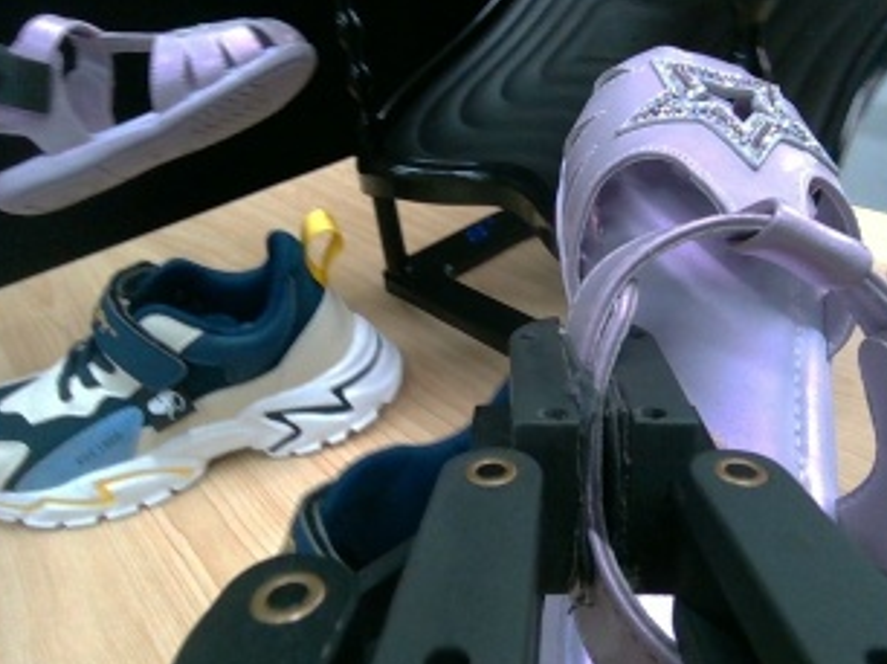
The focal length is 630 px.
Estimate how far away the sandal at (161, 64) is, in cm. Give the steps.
True size ~ 13.6 cm
Edges: (4, 132), (265, 20)
Size in the image = sqrt((265 - 4)**2 + (132 - 20)**2) = 284 px
Distance from the camera = focal length * true size / size in the image = 630 * 13.6 / 284 = 30.2 cm
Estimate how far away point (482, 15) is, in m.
0.430
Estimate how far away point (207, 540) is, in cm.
29.1
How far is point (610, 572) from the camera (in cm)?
7.9
